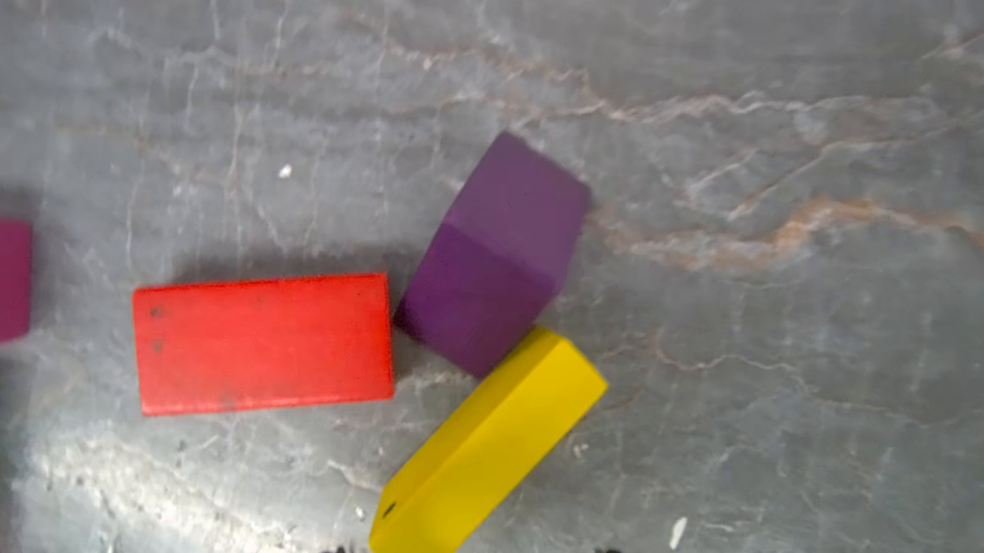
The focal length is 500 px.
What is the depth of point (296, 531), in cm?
13.5
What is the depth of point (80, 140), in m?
0.13
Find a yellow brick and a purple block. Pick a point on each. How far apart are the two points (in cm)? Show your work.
Yellow brick: pixel (545, 385), depth ~ 10.9 cm
Purple block: pixel (491, 272), depth ~ 11.1 cm
Difference in the image plane ~ 2.6 cm
Depth difference = 11.1 - 10.9 = 0.2 cm
Straight-line distance = sqrt(difference in the image plane**2 + depth difference**2) = sqrt(2.6**2 + 0.2**2) = 2.6 cm
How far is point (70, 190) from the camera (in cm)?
12.9
